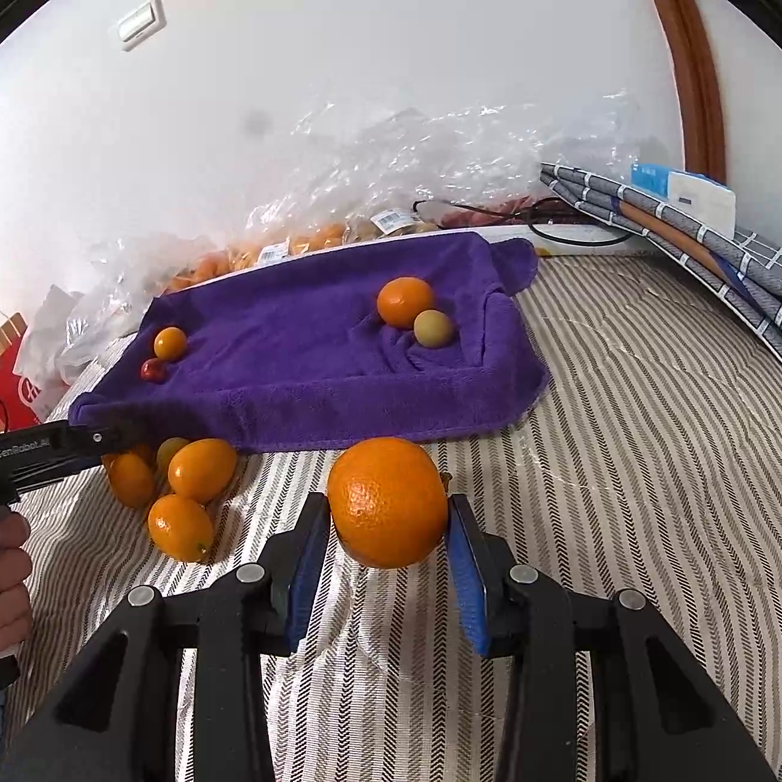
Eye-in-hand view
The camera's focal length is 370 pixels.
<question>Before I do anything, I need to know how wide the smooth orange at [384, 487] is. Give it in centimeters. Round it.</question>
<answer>I'd put it at 3 centimeters.</answer>
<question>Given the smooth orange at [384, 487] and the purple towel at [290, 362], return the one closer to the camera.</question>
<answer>Closer: the smooth orange</answer>
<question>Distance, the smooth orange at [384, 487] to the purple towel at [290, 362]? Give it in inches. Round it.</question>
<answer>They're about 7 inches apart.</answer>
